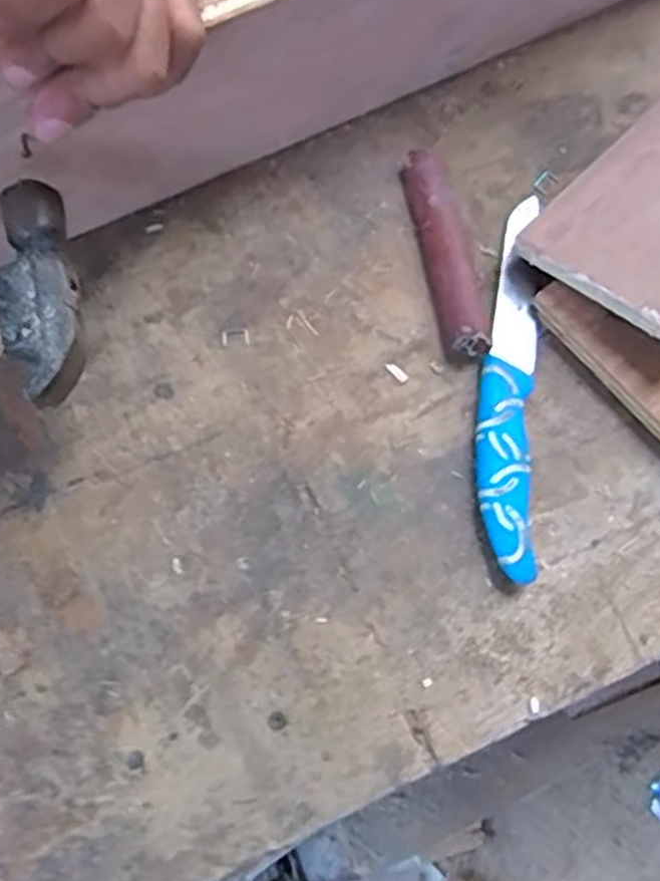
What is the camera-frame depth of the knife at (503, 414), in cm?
34.6
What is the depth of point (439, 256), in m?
0.352
